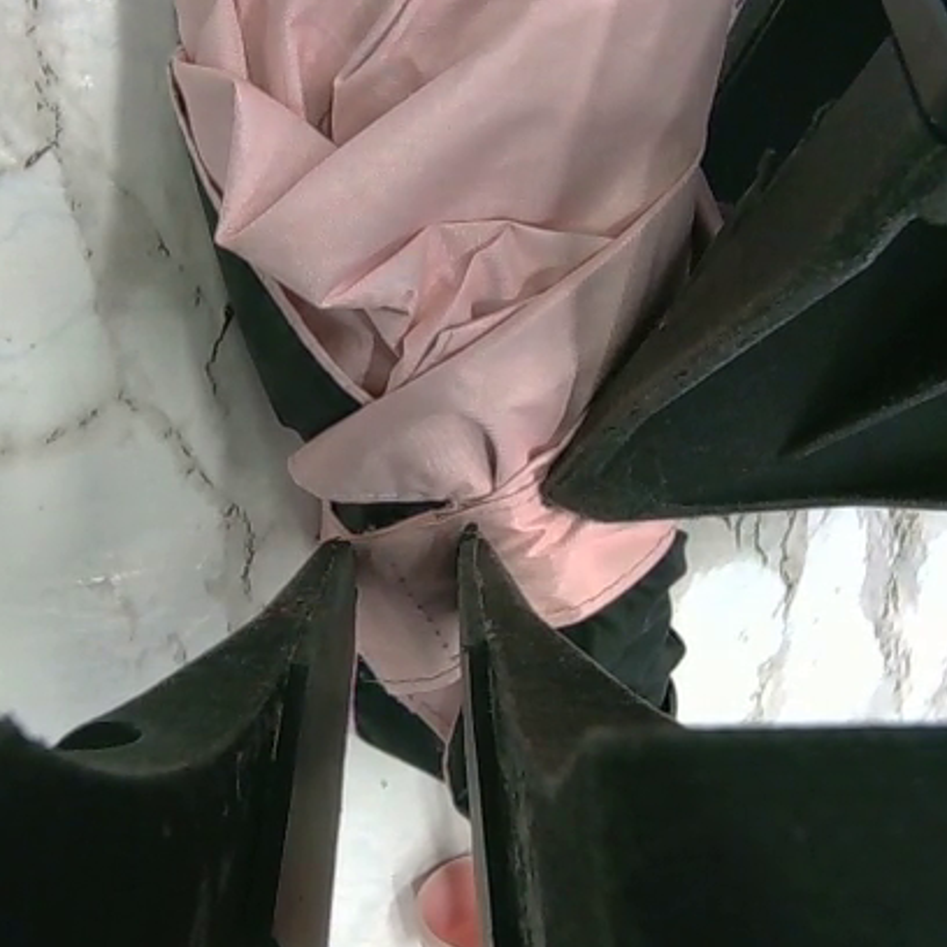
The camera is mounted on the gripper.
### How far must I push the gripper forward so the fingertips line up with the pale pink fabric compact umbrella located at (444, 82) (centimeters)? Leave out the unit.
2.3

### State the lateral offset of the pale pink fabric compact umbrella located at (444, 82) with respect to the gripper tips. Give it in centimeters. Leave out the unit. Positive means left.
-0.6

